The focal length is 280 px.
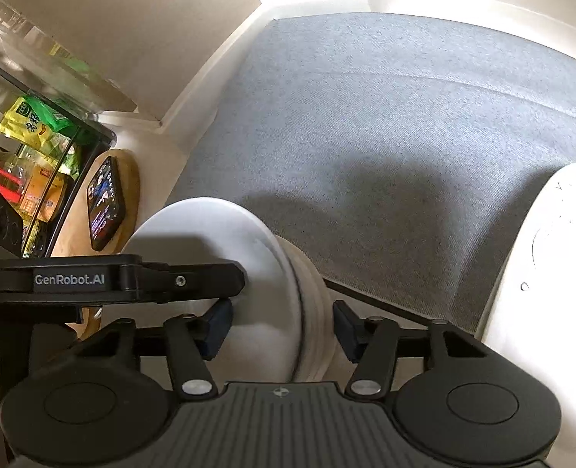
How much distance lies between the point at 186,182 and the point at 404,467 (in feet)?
0.921

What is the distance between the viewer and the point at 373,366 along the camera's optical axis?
6.6 cm

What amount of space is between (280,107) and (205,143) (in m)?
0.087

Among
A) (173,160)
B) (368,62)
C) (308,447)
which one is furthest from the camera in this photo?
(173,160)

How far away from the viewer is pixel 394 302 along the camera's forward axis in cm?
16.1

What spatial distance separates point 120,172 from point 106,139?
178 millimetres

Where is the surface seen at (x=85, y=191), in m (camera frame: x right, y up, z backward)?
(-0.356, 0.077, -0.409)

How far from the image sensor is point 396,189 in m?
0.182

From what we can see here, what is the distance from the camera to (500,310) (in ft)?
0.375

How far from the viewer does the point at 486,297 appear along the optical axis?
13.5cm

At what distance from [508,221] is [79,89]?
0.614 meters

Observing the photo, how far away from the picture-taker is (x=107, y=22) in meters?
0.171

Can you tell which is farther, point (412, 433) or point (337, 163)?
point (337, 163)

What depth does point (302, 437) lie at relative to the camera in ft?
0.139

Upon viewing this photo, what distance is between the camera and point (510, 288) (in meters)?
0.116

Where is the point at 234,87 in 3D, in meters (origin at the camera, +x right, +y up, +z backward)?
(-0.058, 0.164, -0.285)

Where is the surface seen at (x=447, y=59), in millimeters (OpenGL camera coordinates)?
(142, 153, -187)

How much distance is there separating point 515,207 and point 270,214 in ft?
0.581

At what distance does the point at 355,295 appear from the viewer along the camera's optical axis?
17.4 cm

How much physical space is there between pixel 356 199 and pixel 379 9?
258 mm

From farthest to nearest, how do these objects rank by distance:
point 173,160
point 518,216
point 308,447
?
1. point 173,160
2. point 518,216
3. point 308,447

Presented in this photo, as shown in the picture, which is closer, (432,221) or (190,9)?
(432,221)

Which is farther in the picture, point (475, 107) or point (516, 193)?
point (475, 107)
